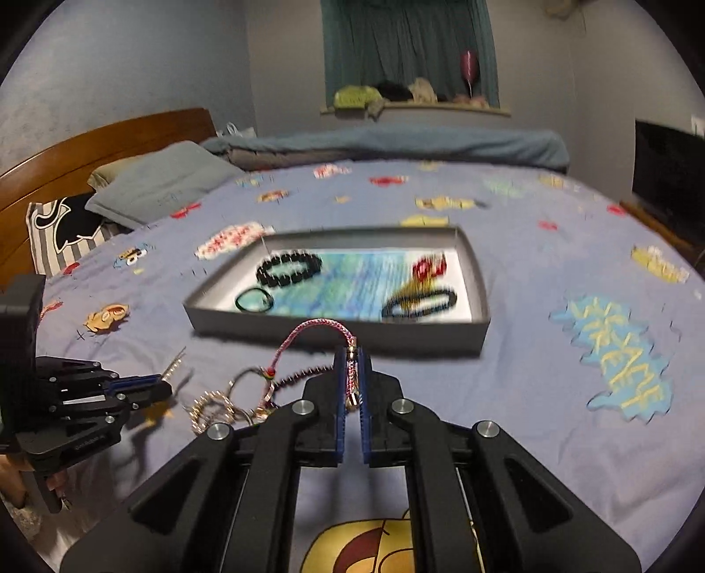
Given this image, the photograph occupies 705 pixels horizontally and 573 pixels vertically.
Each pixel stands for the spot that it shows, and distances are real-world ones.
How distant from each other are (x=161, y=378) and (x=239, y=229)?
0.412 meters

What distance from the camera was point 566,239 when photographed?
0.341 metres

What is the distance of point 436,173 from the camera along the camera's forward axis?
2.676 feet

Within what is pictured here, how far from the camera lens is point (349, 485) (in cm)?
12.6

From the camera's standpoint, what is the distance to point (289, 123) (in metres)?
2.112

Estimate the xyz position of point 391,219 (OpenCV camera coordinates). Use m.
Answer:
(0.077, -0.127, 0.480)

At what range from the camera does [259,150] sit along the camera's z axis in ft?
3.894

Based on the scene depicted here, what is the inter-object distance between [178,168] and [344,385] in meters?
1.268

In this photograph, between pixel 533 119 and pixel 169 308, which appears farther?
pixel 533 119

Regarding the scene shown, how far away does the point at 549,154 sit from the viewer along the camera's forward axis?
81.9cm

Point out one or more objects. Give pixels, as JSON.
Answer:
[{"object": "pink cord bracelet", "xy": [309, 331]}, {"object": "wooden headboard", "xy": [110, 141]}]

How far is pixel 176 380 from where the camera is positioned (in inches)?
8.16

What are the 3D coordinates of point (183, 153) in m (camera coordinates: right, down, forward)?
(-0.807, -0.658, 1.014)

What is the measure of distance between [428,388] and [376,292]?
132 mm

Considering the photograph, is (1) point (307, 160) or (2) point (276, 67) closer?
(1) point (307, 160)

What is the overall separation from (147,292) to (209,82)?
6.712 ft

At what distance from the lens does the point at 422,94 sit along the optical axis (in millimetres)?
1863

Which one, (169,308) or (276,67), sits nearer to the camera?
(169,308)
